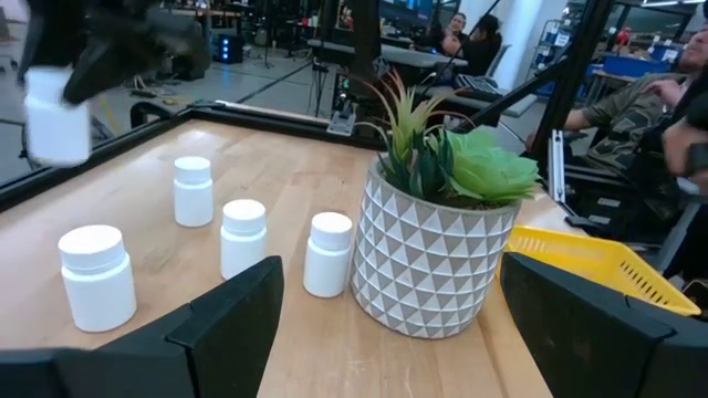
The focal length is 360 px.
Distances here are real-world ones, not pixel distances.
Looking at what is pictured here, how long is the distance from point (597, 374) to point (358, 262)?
0.25 meters

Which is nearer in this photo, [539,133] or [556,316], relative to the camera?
[556,316]

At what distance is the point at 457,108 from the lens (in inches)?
43.80

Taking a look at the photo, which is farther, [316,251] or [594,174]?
[594,174]

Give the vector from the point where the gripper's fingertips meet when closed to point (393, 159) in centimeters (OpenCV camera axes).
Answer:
(1.9, -5.4, 18.0)

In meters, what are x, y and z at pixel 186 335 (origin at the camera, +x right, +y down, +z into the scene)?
(-0.029, 0.023, 0.061)

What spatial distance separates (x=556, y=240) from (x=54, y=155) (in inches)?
19.12

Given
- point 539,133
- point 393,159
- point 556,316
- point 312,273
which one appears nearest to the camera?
point 556,316

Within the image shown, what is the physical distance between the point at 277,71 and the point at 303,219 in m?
4.65

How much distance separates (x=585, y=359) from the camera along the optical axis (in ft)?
0.24

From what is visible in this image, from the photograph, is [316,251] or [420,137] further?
[316,251]

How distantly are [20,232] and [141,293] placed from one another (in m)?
0.15

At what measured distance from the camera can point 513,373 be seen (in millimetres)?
289

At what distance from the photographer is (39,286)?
0.29 metres

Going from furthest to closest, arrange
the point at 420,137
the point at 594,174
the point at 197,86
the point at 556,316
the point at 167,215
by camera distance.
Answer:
1. the point at 197,86
2. the point at 594,174
3. the point at 167,215
4. the point at 420,137
5. the point at 556,316

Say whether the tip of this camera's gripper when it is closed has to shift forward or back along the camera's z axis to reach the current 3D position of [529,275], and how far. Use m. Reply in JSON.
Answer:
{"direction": "back", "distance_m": 0.019}

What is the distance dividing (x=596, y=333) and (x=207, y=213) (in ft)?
1.30

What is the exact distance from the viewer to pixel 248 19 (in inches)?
178.42

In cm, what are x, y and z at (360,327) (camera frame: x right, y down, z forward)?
(0.3, 10.7, 30.7)

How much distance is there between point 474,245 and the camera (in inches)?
10.35

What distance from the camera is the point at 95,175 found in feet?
1.51

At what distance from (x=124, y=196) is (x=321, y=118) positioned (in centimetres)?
48.0

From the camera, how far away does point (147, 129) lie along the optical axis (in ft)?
1.96

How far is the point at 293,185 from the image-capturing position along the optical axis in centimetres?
53.4

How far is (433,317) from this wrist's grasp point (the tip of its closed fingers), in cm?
20.5

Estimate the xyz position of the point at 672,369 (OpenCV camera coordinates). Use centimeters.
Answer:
(4.8, 2.6, 5.4)

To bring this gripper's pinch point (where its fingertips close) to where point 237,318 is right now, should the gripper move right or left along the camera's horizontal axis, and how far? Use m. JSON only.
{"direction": "left", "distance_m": 0.035}
